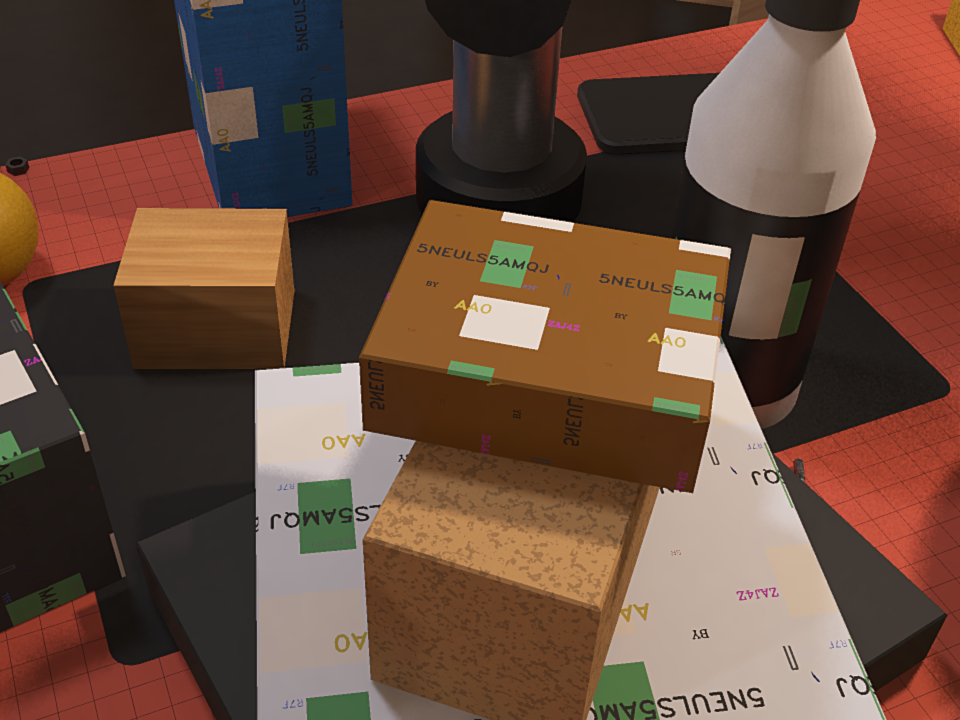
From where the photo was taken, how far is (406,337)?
11.96 inches

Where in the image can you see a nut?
(17, 166)

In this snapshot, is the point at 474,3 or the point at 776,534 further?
the point at 474,3

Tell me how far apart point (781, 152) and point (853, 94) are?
32 mm

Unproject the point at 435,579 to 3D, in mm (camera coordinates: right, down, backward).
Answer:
(-11, 54, -293)

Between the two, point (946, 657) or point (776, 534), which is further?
point (946, 657)

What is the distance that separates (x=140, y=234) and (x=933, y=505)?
1.123ft

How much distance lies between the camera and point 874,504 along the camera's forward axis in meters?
0.466

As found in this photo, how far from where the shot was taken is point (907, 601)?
398 mm

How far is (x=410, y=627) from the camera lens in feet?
1.021

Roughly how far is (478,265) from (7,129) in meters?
1.760

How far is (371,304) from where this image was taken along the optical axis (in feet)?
1.784

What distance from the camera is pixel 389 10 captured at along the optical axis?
221.4 centimetres

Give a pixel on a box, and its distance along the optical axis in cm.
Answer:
(550, 345), 30.3 cm

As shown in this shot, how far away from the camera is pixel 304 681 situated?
336 mm

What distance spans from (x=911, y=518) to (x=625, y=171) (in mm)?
250

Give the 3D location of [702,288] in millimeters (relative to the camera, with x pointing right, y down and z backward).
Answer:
(60, -19, -322)

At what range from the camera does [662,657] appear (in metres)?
0.346

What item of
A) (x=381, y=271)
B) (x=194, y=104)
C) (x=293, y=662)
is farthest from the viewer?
(x=194, y=104)
